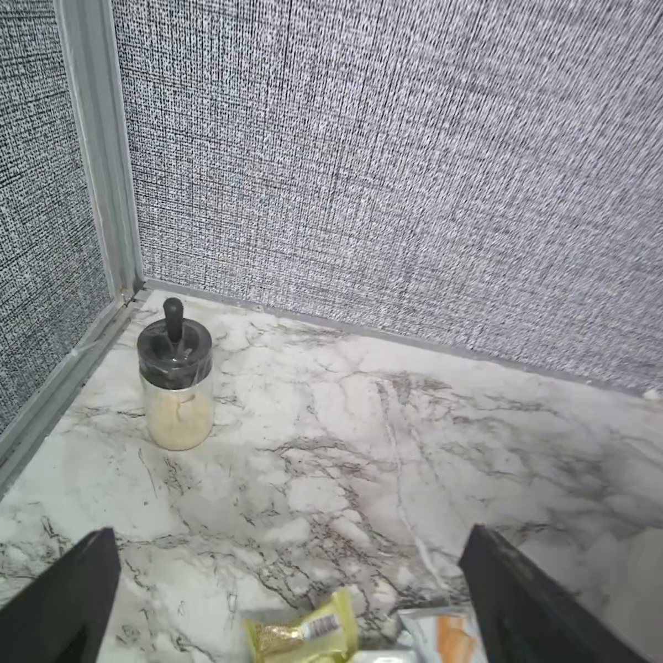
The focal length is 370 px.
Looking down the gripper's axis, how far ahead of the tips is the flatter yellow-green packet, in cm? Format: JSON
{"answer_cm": 7.9}
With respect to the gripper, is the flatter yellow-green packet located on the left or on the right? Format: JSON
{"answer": "right"}
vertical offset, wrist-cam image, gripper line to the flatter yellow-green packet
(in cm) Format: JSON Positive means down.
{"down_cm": 20.3}
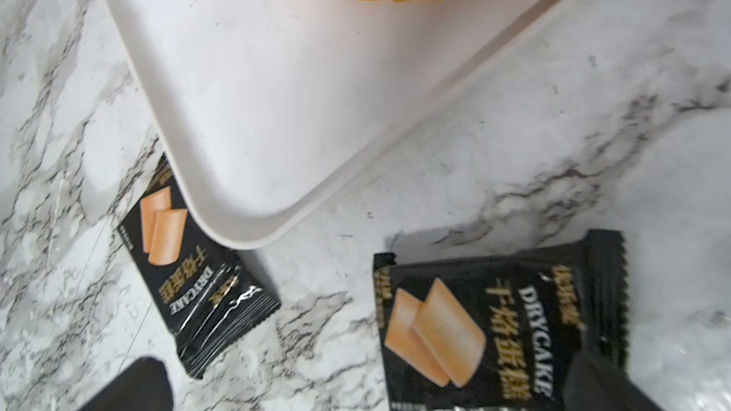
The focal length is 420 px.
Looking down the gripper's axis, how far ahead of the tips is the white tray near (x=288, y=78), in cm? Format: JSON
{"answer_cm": 11.3}
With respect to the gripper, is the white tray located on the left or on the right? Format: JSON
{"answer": "left"}
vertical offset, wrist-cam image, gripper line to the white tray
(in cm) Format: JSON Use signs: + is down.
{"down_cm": -3.0}
